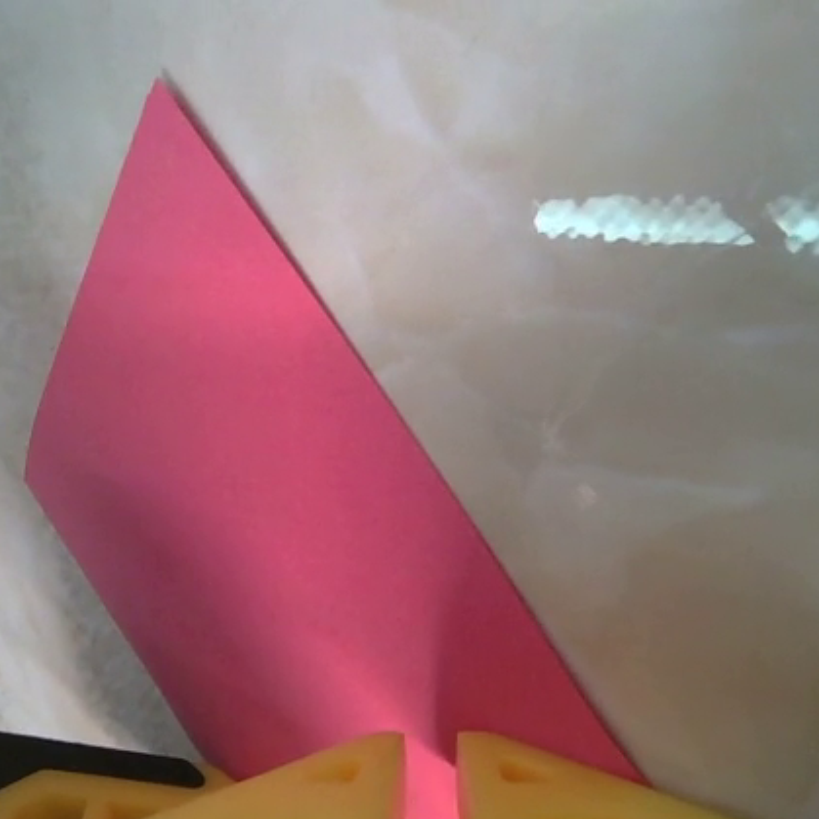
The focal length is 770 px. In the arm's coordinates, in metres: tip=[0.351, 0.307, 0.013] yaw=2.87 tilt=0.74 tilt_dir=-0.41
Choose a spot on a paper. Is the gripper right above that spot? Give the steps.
Paper: at (303, 585)
Where the gripper would land: (449, 755)
Offset right in the picture ≈ -0.026 m
Offset up in the picture ≈ 0.015 m
Picture right, in the arm's axes = (cos(yaw), sin(yaw)) = (cos(2.87), sin(2.87)) = (-0.963, 0.268)
Picture up, in the arm's axes = (-sin(yaw), cos(yaw)) = (-0.268, -0.963)
Move = offset right * picture right + offset up * picture up = -0.026 * (-0.963, 0.268) + 0.015 * (-0.268, -0.963) = (0.021, -0.021) m
New position = tip + move = (0.351, 0.307) + (0.021, -0.021) = (0.372, 0.286) m
Length of the move = sqrt(0.021^2 + (-0.021)^2) = 0.030 m
Lined up (within 0.02 m)? 0.030 >= 0.02, so no
